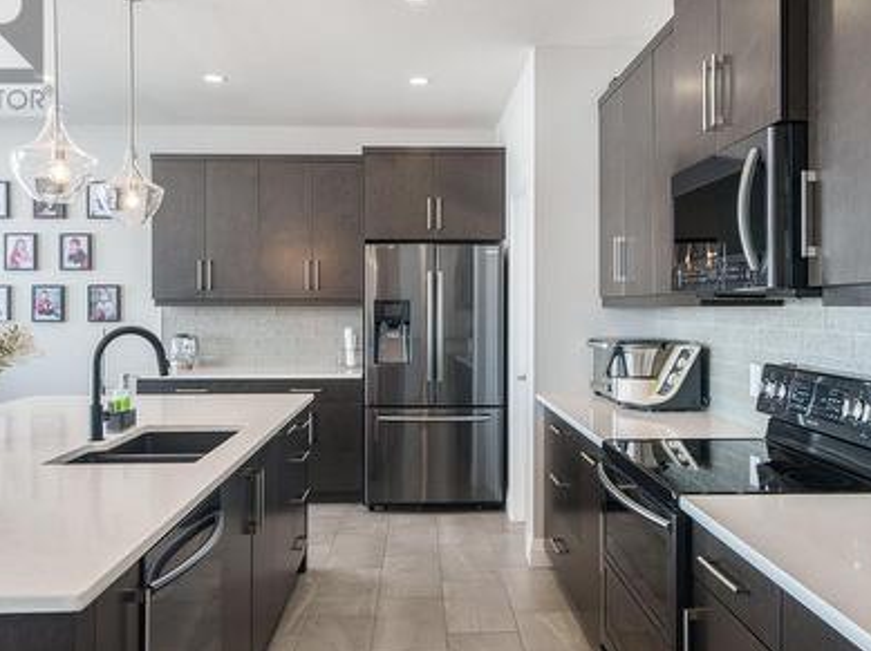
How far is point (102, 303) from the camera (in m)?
5.84
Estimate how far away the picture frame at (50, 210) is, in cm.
580.1
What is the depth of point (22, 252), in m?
5.80
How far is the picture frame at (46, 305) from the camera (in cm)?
581.6
